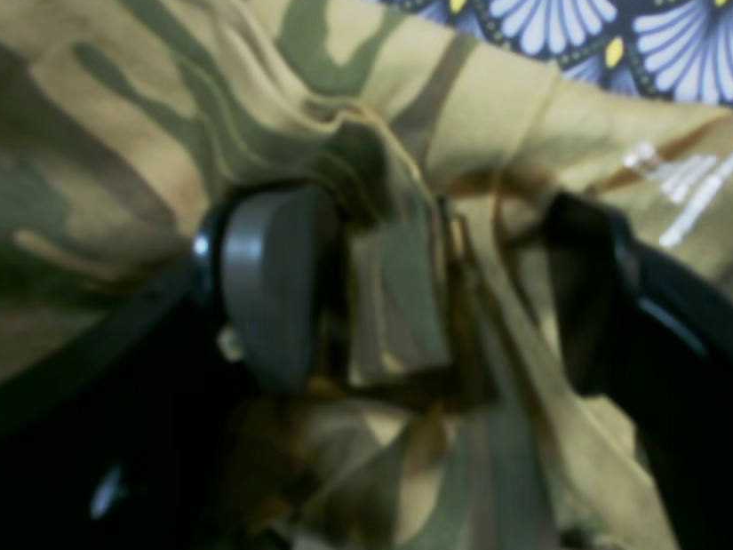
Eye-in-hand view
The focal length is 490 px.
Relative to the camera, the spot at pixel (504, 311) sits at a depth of 96mm.
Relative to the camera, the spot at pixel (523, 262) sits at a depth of 97mm.
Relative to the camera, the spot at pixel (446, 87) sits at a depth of 100mm.
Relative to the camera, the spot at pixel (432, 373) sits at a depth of 97mm.
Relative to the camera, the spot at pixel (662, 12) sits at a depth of 98mm.
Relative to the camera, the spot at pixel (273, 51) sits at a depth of 97mm.
